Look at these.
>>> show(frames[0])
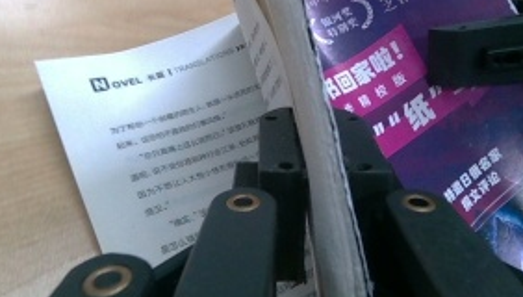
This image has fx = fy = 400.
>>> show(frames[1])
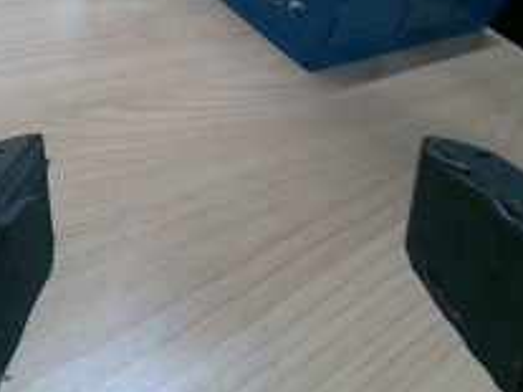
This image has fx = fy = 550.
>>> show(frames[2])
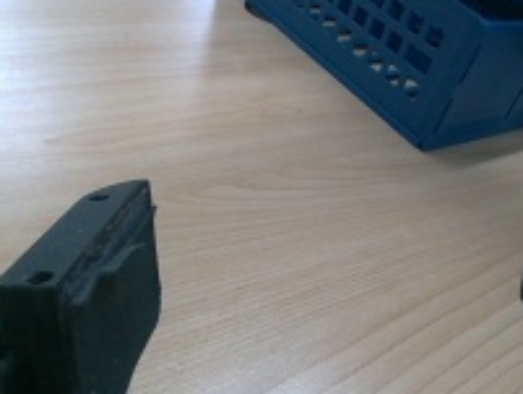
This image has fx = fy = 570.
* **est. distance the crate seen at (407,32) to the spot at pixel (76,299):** 12.9 in
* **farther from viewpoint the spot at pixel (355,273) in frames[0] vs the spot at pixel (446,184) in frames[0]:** the spot at pixel (446,184) in frames[0]
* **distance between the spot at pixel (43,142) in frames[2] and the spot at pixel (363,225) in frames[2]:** 6.3 in
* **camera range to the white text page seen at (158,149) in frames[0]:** 6.5 in
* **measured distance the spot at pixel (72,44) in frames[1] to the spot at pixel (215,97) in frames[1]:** 3.3 in
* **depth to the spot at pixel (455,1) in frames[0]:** 6.5 in
